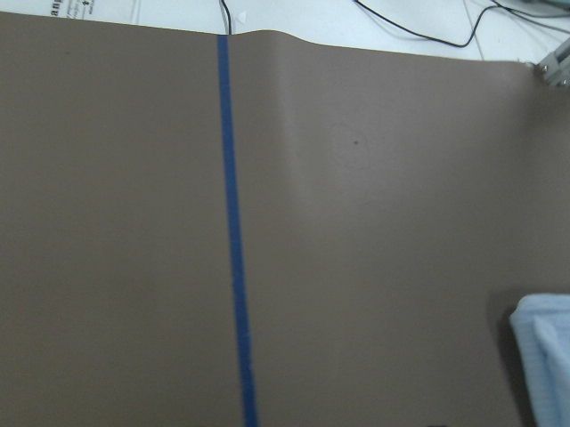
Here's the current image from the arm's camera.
the surface at column 476, row 182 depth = 40.5 centimetres.
camera range to the surface at column 118, row 49 = 37.2 centimetres.
nearer to lens (the surface at column 349, row 246 / the surface at column 523, row 45) = The surface at column 349, row 246.
nearer to lens (the surface at column 414, row 149 / the surface at column 259, row 200) = The surface at column 259, row 200.
point-to-point distance the surface at column 523, row 45–the surface at column 259, row 200 = 57.5 centimetres.
the surface at column 184, row 229 depth from viewpoint = 32.5 centimetres.
direct distance the surface at column 184, row 229–the surface at column 414, row 149 = 23.3 centimetres.
3D distance between the surface at column 118, row 49 and the surface at column 476, row 182 = 35.9 centimetres.
